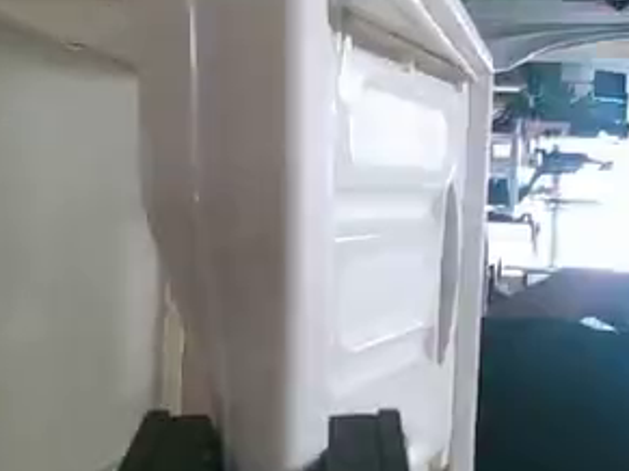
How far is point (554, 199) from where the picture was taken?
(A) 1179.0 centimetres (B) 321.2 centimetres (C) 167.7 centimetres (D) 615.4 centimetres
D
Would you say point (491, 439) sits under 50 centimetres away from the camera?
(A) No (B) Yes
A
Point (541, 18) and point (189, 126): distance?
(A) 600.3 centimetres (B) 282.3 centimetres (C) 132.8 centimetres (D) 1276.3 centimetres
A
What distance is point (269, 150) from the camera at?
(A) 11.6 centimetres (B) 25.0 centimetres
A
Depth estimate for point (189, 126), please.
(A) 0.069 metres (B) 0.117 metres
B
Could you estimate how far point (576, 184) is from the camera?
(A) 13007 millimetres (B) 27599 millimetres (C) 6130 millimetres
C
